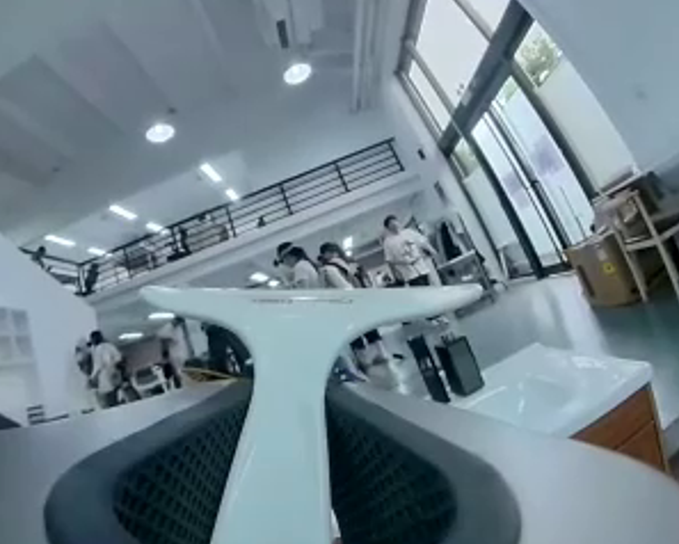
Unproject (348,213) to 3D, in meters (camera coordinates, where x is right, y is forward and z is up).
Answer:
(0.188, 6.619, 1.121)

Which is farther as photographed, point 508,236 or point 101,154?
point 101,154

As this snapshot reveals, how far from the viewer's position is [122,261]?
21.533 ft

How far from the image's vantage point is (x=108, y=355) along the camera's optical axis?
411.5 cm

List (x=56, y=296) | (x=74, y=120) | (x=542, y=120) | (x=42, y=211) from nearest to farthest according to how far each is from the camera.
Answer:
(x=542, y=120), (x=56, y=296), (x=74, y=120), (x=42, y=211)

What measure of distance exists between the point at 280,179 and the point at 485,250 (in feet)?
13.73

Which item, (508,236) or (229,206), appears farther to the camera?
(229,206)

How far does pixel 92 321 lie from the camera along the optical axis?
4.71m

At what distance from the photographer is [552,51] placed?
103.49 inches

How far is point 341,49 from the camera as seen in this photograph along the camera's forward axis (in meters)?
5.52

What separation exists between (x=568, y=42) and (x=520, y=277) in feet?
11.95

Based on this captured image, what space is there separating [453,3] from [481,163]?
7.246ft

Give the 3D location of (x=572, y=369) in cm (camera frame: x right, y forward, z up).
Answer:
(47.5, 65.5, -21.1)

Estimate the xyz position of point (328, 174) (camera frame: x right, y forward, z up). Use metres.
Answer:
(-0.213, 6.822, 1.974)

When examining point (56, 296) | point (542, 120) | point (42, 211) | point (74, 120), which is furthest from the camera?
point (42, 211)

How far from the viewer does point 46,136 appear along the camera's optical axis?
16.031 ft

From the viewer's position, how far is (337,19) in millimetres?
4855

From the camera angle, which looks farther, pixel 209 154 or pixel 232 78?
pixel 209 154

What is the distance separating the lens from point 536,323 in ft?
9.18

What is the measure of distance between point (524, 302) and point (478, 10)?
3352mm

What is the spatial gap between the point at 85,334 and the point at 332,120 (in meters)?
6.21

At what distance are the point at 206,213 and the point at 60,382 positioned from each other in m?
4.29

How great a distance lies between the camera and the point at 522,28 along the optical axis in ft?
8.96
